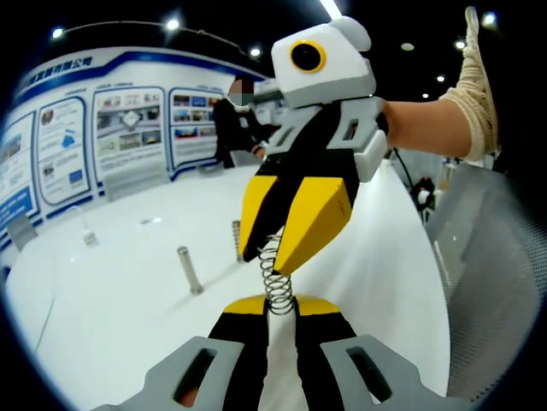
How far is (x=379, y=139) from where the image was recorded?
8.4 cm

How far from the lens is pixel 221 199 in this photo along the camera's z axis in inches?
21.05

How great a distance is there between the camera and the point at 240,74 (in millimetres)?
2504

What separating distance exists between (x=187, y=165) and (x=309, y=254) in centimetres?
247.9

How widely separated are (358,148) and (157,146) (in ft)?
7.658

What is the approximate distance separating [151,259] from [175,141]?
2.236 meters

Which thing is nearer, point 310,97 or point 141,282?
point 310,97

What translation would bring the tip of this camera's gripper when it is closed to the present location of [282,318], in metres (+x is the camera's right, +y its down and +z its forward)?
(0.002, 0.041, 0.032)

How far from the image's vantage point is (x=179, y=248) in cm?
16.1

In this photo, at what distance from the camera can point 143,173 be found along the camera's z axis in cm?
81.9

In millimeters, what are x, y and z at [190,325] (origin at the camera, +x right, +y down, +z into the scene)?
(-82, 110, 133)

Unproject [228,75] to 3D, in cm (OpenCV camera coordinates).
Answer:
(-78.9, -221.0, 231.4)

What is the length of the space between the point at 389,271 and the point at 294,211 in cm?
19.1

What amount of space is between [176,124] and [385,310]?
99.70 inches

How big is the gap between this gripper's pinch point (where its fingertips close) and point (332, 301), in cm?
7.7

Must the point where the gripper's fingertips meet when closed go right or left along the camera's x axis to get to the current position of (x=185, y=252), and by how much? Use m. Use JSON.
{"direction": "left", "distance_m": 0.093}

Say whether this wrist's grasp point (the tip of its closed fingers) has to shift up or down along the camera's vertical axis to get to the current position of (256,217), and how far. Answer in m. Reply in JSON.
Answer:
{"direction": "up", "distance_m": 0.055}

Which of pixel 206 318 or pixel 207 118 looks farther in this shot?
pixel 207 118

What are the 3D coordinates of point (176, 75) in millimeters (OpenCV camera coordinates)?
(-1321, -1772, 1628)

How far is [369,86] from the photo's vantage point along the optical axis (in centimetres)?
9.2

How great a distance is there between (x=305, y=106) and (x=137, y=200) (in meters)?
0.790

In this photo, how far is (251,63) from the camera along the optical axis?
2629mm

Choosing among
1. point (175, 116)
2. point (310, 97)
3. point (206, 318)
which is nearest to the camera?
point (310, 97)

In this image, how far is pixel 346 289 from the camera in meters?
0.174

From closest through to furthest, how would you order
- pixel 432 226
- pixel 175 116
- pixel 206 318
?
pixel 206 318
pixel 432 226
pixel 175 116

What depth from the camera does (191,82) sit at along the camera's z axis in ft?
6.091

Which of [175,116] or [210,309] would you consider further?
[175,116]
